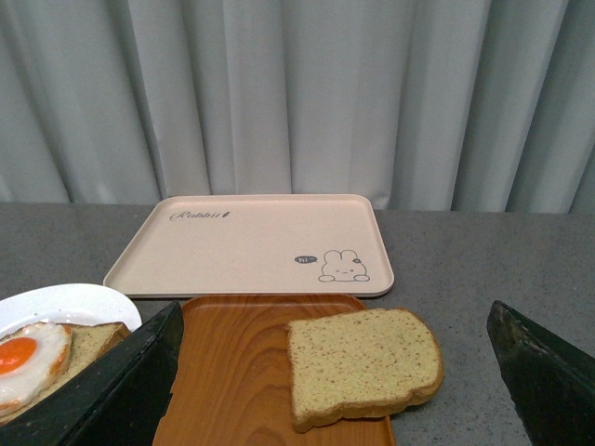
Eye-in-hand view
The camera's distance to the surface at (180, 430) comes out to 12.6 inches.
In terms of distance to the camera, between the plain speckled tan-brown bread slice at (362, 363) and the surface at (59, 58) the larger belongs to the surface at (59, 58).
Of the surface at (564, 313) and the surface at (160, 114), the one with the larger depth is the surface at (160, 114).
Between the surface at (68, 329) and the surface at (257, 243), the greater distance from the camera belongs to the surface at (257, 243).
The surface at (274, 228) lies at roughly 23.8 inches from the camera.
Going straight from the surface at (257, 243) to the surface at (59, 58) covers 16.1 inches.
